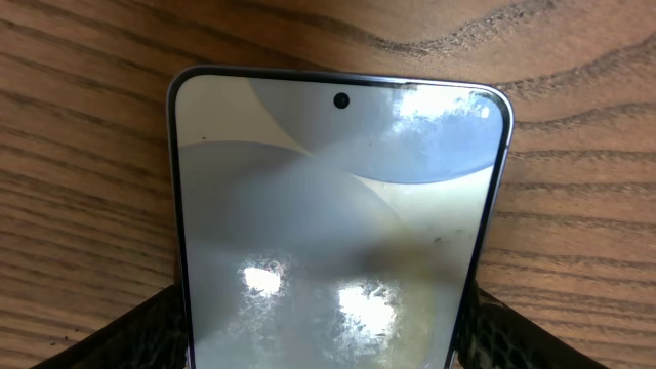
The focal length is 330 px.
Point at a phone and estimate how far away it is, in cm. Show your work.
Location: (338, 167)
Edge pixels: (176, 217), (489, 217)
Size in the image = 489 - 176 = 313 px
Actual size ≈ 7.5 cm
Depth = focal length · actual size / size in the image = 330 · 7.5 / 313 = 7.9 cm
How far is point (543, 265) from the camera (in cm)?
9.7
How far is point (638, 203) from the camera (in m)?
0.09
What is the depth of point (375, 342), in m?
0.09
